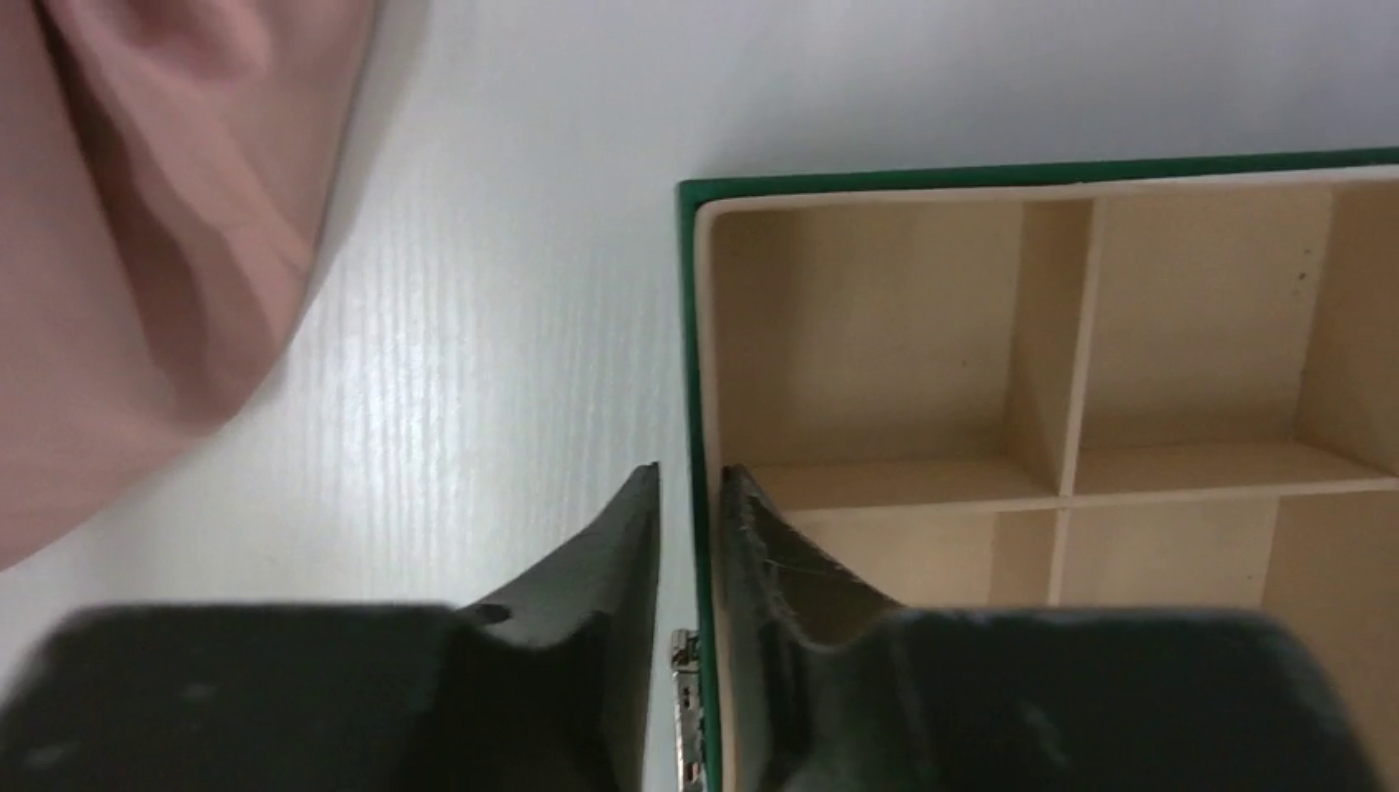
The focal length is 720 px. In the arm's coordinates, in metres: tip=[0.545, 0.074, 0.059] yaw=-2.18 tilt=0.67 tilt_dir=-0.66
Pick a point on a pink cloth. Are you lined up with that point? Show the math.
Pink cloth: at (177, 98)
Spot straight below the gripper: (683, 422)
Error right in the image: about -0.101 m
Error up in the image: about 0.076 m
Image right, in the arm's axes = (cos(yaw), sin(yaw)) = (cos(-2.18), sin(-2.18)) = (-0.572, -0.820)
Image up, in the arm's axes = (-sin(yaw), cos(yaw)) = (0.820, -0.572)
Move = error right * image right + error up * image up = -0.101 * (-0.572, -0.820) + 0.076 * (0.820, -0.572) = (0.120, 0.039) m
Goal = tip + move = (0.545, 0.074) + (0.120, 0.039) = (0.665, 0.113) m
Distance to move = sqrt(0.120^2 + 0.039^2) = 0.126 m
Lined up (within 0.02 m)? 0.126 >= 0.02, so no
